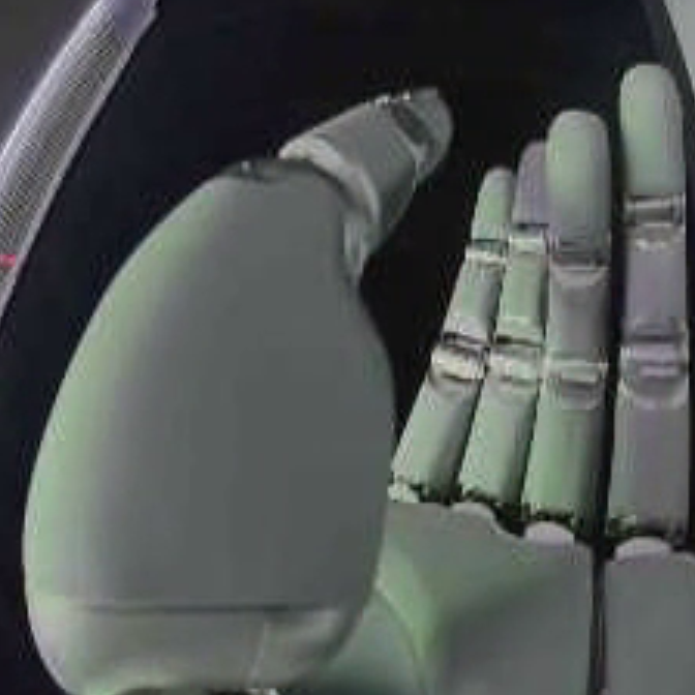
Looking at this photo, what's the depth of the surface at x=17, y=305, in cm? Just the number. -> 113.2
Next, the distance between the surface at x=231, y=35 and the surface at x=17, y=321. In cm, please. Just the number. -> 98.7
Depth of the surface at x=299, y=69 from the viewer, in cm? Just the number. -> 89.8
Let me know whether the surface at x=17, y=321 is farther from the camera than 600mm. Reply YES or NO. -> YES
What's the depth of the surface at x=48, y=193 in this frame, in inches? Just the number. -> 46.4
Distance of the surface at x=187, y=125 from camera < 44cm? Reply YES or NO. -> NO
